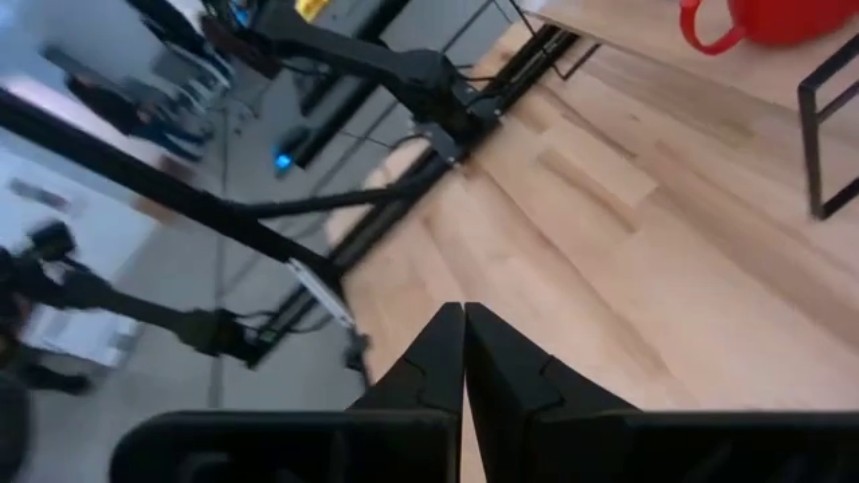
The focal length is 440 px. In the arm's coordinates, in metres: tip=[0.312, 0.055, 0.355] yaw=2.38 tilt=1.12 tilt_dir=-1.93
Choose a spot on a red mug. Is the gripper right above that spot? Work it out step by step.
Red mug: at (776, 22)
Where the gripper would land: (736, 477)
Error right in the picture ≈ 0.146 m
Error up in the picture ≈ 0.257 m
Picture right, in the arm's axes = (cos(yaw), sin(yaw)) = (cos(2.38), sin(2.38)) = (-0.724, 0.690)
Picture up, in the arm's axes = (-sin(yaw), cos(yaw)) = (-0.690, -0.724)
Move = error right × picture right + error up × picture up = 0.146 × (-0.724, 0.690) + 0.257 × (-0.690, -0.724) = (-0.283, -0.085) m
Target = tip + move = (0.312, 0.055) + (-0.283, -0.085) = (0.029, -0.030) m
Length of the move = √((-0.283)² + (-0.085)²) = 0.295 m
Lined up (within 0.02 m)? 0.295 ≥ 0.02, so no
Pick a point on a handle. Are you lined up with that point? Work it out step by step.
Handle: at (732, 38)
Where the gripper would land: (736, 477)
Error right in the picture ≈ 0.123 m
Error up in the picture ≈ 0.271 m
Picture right, in the arm's axes = (cos(yaw), sin(yaw)) = (cos(2.38), sin(2.38)) = (-0.724, 0.690)
Picture up, in the arm's axes = (-sin(yaw), cos(yaw)) = (-0.690, -0.724)
Move = error right × picture right + error up × picture up = 0.123 × (-0.724, 0.690) + 0.271 × (-0.690, -0.724) = (-0.276, -0.111) m
Target = tip + move = (0.312, 0.055) + (-0.276, -0.111) = (0.036, -0.056) m
Length of the move = √((-0.276)² + (-0.111)²) = 0.297 m
Lined up (within 0.02 m)? 0.297 ≥ 0.02, so no
